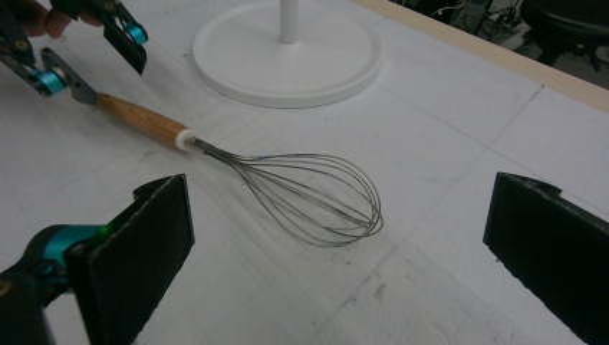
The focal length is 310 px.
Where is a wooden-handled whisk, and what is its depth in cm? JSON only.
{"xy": [313, 190], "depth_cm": 23.0}
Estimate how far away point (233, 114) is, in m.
0.280
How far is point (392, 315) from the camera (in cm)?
17.6
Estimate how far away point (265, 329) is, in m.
0.169
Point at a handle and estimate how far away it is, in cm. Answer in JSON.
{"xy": [155, 125], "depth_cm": 23.4}
